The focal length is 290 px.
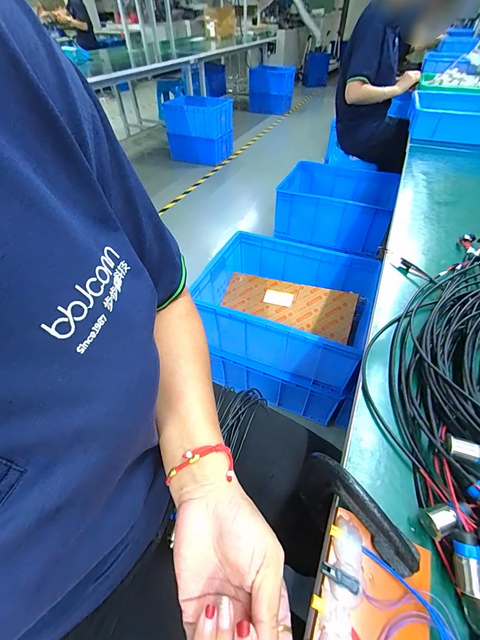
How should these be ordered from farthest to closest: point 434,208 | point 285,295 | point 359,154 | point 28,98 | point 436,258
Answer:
point 359,154
point 285,295
point 434,208
point 436,258
point 28,98

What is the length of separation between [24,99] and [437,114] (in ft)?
3.673

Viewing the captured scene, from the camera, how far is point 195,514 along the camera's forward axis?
23.1 cm

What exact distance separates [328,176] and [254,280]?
87.4 centimetres

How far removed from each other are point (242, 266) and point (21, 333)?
1.035 m

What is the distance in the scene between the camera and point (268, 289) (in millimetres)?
1039

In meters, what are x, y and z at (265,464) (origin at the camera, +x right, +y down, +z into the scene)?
(0.033, 0.193, 0.382)

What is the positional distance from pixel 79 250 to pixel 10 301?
0.154ft

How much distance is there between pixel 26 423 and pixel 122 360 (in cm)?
5.8

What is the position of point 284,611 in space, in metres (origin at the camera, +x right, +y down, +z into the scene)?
(0.033, 0.214, 0.210)

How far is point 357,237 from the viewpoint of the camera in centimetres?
132.2

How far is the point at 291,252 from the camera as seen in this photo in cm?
103.7

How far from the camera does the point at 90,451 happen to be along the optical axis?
16.6 cm

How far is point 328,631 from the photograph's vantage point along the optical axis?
19.0 centimetres

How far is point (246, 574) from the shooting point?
0.205 metres

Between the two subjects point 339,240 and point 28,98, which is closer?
point 28,98

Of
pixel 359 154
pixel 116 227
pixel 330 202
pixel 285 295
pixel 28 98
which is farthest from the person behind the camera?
pixel 359 154

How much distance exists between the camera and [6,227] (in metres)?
0.143

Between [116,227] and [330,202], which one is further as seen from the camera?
[330,202]

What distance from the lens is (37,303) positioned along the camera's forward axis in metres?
0.151

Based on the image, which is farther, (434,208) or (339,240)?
(339,240)

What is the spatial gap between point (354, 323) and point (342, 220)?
1.769 feet

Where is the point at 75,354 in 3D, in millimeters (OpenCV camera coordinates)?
(-94, 20, 164)
